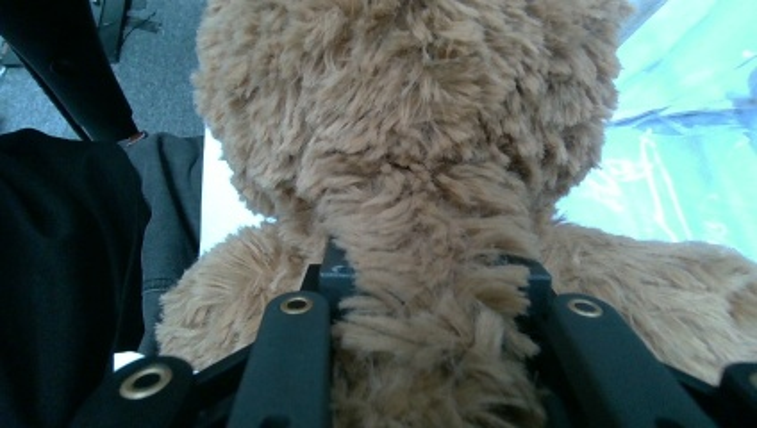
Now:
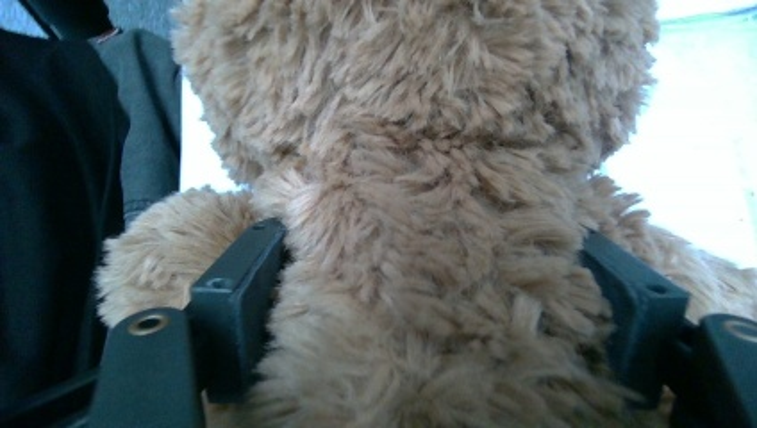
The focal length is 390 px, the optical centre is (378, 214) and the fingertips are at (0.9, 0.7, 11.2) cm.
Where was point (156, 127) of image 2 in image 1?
[173, 216]
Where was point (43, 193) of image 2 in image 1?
[78, 278]
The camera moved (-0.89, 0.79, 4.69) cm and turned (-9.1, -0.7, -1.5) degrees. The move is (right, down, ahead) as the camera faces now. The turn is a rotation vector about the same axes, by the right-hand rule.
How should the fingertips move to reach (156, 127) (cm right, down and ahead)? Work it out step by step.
In image 1: (173, 216)
Lens distortion: small
Without the rotation = (173, 216) rotated by (9.1, 0.7, 1.5) degrees = (177, 148)
Disparity in x = 177 - 156 = 21 px
Pixels from centre = 177 - 378 = -201 px
Depth = (focal length * move right - pixels from centre * move ahead) / disparity = (390 * (-0.89) - (-201) * 4.69) / 21 = (-347.1 - (-942.69)) / 21 = 595.59 / 21 = 28.4 cm
Right of the camera = (x - centre x) * depth / focal length = (156 - 378) * 28.4 / 390 = -16.2 cm
Down from the camera = (y - centre y) * depth / focal length = (127 - 214) * 28.4 / 390 = -6.3 cm
From the fingertips = (right, down, depth) - fingertips = (-16.2, -6.3, 28.4) - (0.9, 0.7, 11.2) = (-17.1, -7.0, 17.2) cm
Between the fingers? no
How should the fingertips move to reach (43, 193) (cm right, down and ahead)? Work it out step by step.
In image 1: (78, 278)
Lens distortion: small
Without the rotation = (78, 278) rotated by (9.1, 0.7, 1.5) degrees = (88, 208)
Disparity in x = 88 - 43 = 45 px
Pixels from centre = 88 - 378 = -290 px
Depth = (focal length * move right - pixels from centre * move ahead) / disparity = (390 * (-0.89) - (-290) * 4.69) / 45 = (-347.1 - (-1360.1)) / 45 = 1013 / 45 = 22.5 cm
Right of the camera: about -19.6 cm
Down from the camera: about -1.2 cm
From the fingertips = (right, down, depth) - fingertips = (-19.6, -1.2, 22.5) - (0.9, 0.7, 11.2) = (-20.5, -1.9, 11.3) cm
Between the fingers? no
